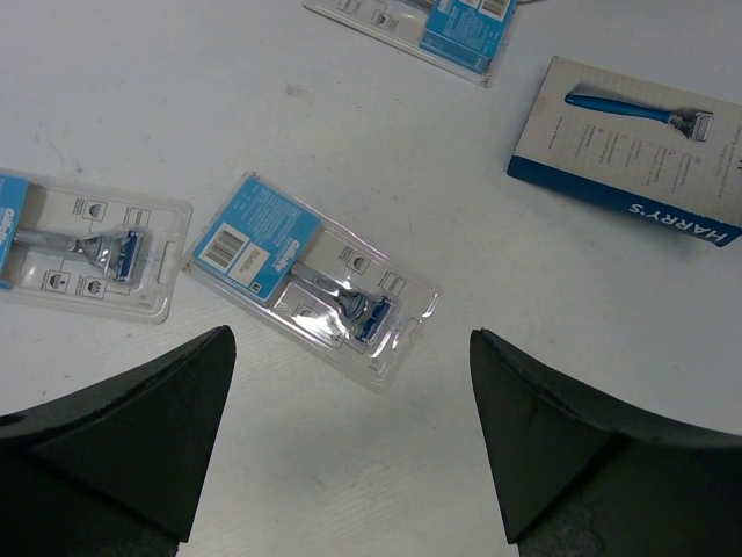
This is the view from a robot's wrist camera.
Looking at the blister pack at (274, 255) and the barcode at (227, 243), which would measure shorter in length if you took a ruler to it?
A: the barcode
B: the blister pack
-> A
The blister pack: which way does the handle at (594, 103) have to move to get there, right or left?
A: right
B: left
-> B
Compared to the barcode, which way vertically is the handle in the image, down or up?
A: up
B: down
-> A
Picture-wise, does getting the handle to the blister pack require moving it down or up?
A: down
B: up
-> A
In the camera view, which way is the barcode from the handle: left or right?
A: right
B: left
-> B
